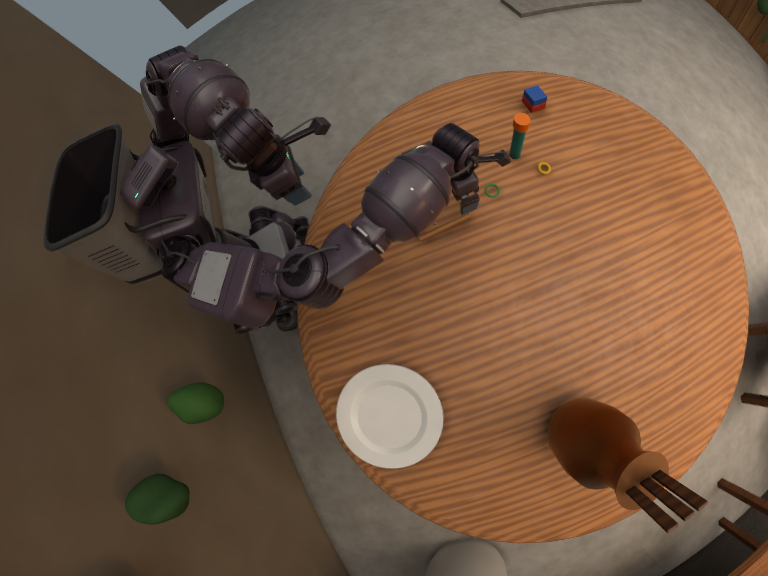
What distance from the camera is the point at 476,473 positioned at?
2.186ft

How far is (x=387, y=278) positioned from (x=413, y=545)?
1635mm

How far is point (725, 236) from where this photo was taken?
22.40 inches

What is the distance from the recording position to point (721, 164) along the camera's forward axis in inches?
50.53

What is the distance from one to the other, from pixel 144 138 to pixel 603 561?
377.7 centimetres

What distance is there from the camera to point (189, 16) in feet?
9.475

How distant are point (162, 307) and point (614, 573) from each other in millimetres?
2984

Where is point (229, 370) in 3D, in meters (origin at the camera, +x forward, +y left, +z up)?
(1.568, 0.823, -0.440)

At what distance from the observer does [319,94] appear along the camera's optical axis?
2087mm

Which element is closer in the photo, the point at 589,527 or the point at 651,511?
the point at 651,511

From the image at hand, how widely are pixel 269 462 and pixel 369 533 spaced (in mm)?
722

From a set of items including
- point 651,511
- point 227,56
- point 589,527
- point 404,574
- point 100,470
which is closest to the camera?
point 651,511

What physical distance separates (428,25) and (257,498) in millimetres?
3329

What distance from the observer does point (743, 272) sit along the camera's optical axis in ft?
1.767

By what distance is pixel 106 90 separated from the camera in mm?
1155

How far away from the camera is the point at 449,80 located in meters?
1.852

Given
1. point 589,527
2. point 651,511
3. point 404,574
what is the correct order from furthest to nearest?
point 404,574
point 589,527
point 651,511

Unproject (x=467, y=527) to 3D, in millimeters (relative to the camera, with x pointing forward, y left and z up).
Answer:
(647, -210, -601)

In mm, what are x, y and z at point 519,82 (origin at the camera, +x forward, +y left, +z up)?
(794, -411, 623)

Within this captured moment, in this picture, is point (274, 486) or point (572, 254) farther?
point (274, 486)

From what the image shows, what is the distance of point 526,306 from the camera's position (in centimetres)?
70.4

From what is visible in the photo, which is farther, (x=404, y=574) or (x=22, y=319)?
(x=404, y=574)

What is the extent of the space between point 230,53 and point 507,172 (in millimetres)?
3405
